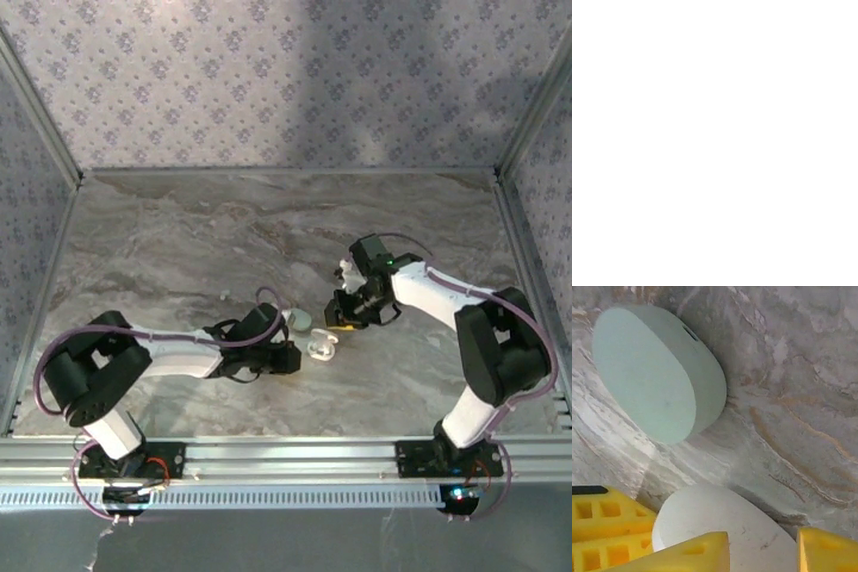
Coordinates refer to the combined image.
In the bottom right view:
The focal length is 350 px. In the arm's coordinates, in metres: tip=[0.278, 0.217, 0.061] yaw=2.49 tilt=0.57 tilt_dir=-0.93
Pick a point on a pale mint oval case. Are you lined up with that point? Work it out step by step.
Pale mint oval case: pixel (657, 371)
Going straight down, the gripper lands at: (825, 477)
Offset right in the picture ≈ -0.055 m
Offset up in the picture ≈ 0.041 m
Picture right, in the arm's axes = (cos(yaw), sin(yaw)) = (cos(2.49), sin(2.49)) = (-0.795, 0.606)
Picture up, in the arm's axes = (-sin(yaw), cos(yaw)) = (-0.606, -0.795)
Move = offset right × picture right + offset up × picture up = -0.055 × (-0.795, 0.606) + 0.041 × (-0.606, -0.795) = (0.019, -0.066) m
Goal = tip + move = (0.278, 0.217) + (0.019, -0.066) = (0.297, 0.151) m
Length of the move = √(0.019² + (-0.066)²) = 0.069 m
Lined up (within 0.02 m)? 0.069 ≥ 0.02, so no
